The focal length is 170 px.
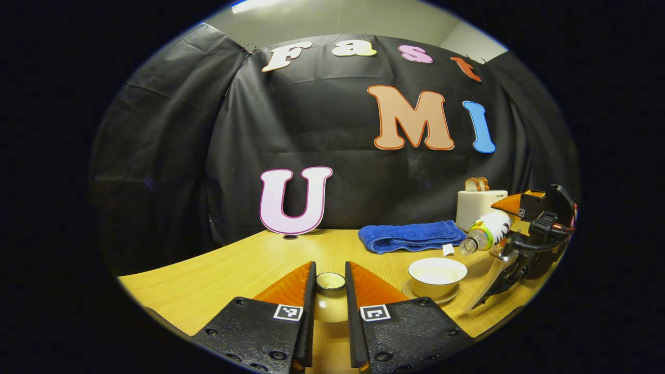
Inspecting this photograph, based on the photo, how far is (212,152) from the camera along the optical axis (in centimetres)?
79.2

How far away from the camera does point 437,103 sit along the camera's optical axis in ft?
2.011

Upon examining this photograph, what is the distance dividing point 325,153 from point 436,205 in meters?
0.553

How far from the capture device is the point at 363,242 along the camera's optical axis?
485 millimetres

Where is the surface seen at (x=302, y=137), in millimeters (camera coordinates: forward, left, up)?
(710, 139, 266)

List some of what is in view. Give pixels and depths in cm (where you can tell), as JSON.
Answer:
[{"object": "bottle", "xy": [487, 231]}, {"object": "white toaster", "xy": [478, 205]}, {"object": "desk", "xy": [218, 275], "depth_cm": 22.6}, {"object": "cup", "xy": [437, 276]}, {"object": "lid", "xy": [330, 281]}, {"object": "folded blue towel", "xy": [410, 236], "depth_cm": 44.8}]

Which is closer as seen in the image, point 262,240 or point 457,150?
point 262,240

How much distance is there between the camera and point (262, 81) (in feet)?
2.561

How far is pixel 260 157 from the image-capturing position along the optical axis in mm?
783

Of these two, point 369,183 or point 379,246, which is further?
point 369,183

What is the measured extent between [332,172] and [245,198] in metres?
0.480

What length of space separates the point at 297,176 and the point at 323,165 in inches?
5.09

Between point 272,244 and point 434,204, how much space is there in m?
0.668

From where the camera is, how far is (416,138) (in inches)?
24.56

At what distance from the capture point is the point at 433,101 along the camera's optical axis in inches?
24.16

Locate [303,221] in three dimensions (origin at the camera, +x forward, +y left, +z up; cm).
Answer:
(63.3, 11.4, -14.4)

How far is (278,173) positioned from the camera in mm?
730
